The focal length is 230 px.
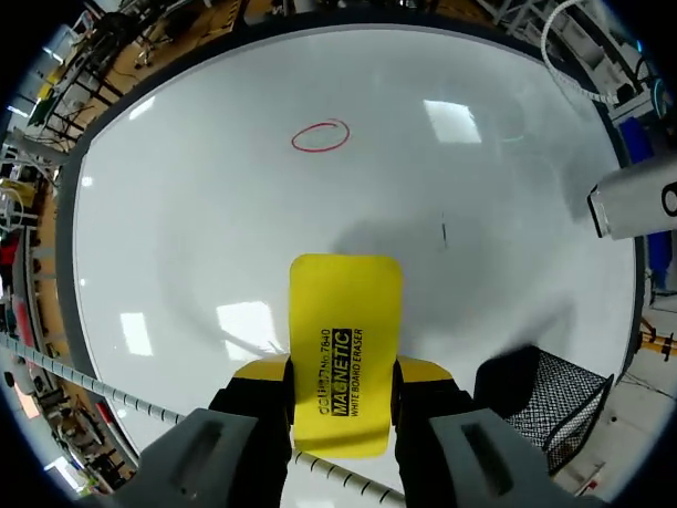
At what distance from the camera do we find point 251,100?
0.16 metres

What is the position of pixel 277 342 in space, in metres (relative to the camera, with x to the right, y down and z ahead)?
(-0.044, 0.062, 0.152)

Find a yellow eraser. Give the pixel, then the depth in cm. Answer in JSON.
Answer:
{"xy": [345, 298], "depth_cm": 9.1}

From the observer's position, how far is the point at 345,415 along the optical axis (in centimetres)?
8.5

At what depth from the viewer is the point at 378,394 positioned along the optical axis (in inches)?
3.38

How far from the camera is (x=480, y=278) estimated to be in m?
0.15

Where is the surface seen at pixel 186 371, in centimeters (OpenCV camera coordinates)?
(-13.4, 10.2, 15.3)

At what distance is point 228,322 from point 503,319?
214mm

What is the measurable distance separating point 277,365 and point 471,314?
0.458ft

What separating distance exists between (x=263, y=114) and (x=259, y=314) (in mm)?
157

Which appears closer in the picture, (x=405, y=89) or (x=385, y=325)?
(x=385, y=325)

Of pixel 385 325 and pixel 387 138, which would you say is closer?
pixel 385 325

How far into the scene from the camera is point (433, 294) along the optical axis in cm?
15.1

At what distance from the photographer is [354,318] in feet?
0.29

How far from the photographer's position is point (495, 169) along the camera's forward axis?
152 mm

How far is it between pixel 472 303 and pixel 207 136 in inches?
10.01

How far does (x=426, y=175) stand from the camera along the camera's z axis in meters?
0.15

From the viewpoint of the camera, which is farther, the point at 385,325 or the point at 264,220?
the point at 264,220
